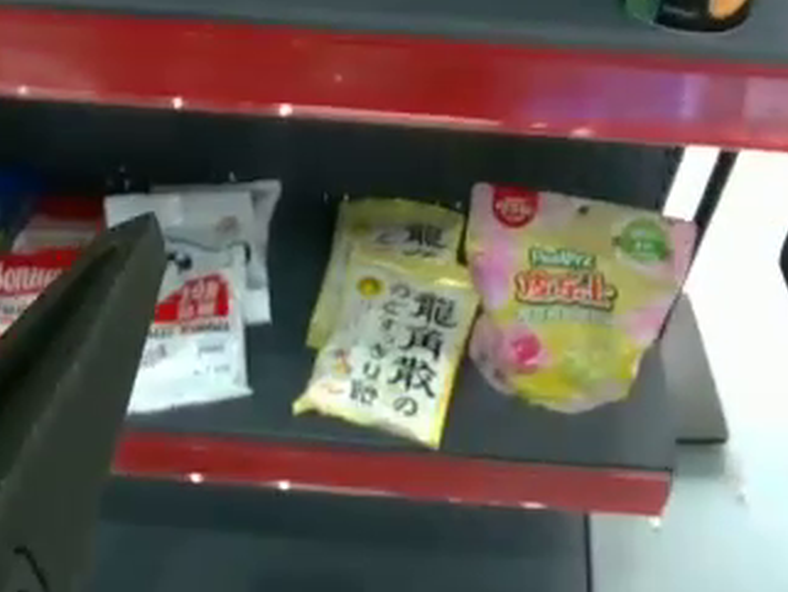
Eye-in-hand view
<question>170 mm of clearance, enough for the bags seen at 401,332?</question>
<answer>Yes.</answer>
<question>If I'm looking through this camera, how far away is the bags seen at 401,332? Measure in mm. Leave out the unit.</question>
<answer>750</answer>
